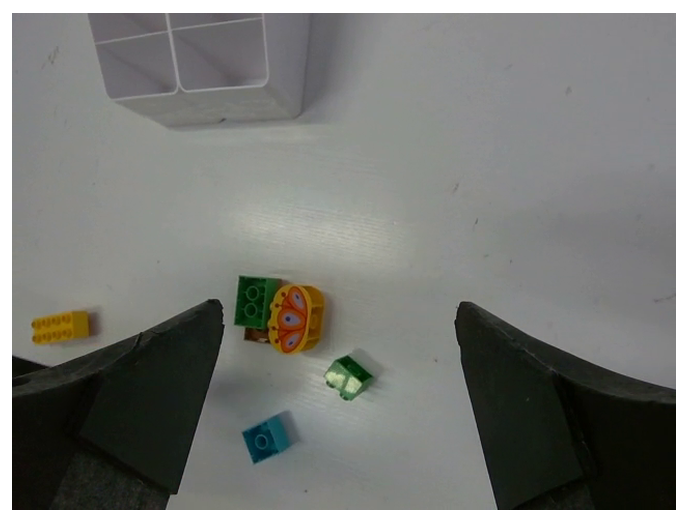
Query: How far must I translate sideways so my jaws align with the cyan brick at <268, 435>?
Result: 0.072 meters left
